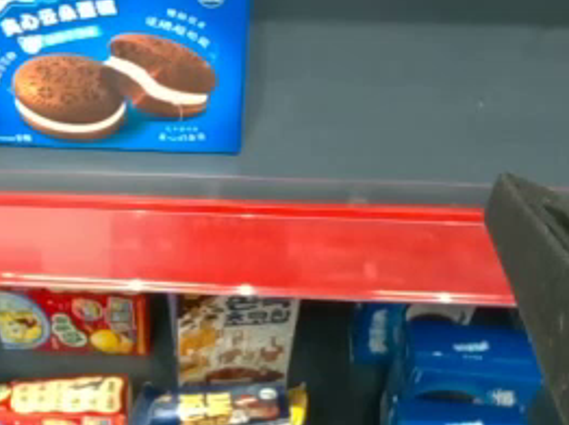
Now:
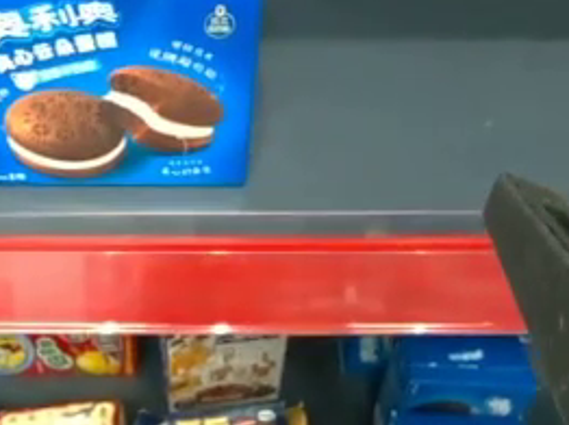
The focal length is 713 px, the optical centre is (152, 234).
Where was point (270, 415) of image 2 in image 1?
[271, 393]
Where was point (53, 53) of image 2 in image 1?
[56, 18]
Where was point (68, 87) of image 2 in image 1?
[71, 52]
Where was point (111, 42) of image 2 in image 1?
[110, 9]
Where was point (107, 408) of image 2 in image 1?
[115, 383]
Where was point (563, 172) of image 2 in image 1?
[551, 152]
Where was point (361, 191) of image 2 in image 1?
[351, 163]
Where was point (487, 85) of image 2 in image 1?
[485, 69]
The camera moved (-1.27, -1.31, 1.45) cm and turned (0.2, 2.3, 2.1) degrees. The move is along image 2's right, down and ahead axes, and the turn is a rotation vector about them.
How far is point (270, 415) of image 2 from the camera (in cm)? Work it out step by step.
Match in image 1: (271, 393)
Lens distortion: small
With the camera's turn undone = (271, 393) rotated by (-0.2, -2.3, -2.1) degrees = (248, 391)
Shift in y = 391 - 415 = -24 px
Pixels from centre = 391 - 234 = 157 px
Depth = (focal length * move down - pixels from centre * move ahead) / shift = (713 * (-1.31) - 157 * 1.45) / (-24) = (-934.03 - 227.65) / (-24) = -1161.68 / (-24) = 48.4 cm
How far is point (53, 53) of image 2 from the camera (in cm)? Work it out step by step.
Match in image 1: (56, 18)
Lens distortion: small
With the camera's turn undone = (56, 18) rotated by (-0.2, -2.3, -2.1) degrees = (19, 24)
Shift in x = 19 - 53 = -34 px
Pixels from centre = 19 - 152 = -133 px
Depth = (focal length * move right - pixels from centre * move ahead) / shift = (713 * (-1.27) - (-133) * 1.45) / (-34) = (-905.51 - (-192.85)) / (-34) = -712.66 / (-34) = 21.0 cm
